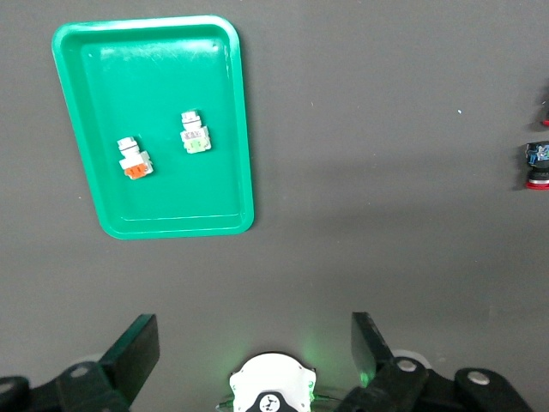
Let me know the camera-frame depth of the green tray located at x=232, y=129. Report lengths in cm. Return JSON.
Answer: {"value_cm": 53.1}
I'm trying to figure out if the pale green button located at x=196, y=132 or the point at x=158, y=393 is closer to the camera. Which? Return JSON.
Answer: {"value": "pale green button located at x=196, y=132"}
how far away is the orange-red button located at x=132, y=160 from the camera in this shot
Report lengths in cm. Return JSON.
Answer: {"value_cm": 52.0}
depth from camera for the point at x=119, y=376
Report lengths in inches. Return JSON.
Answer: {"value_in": 4.5}
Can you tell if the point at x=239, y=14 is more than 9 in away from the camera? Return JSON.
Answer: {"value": true}
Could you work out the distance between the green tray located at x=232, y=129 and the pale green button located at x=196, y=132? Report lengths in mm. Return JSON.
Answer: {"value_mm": 59}
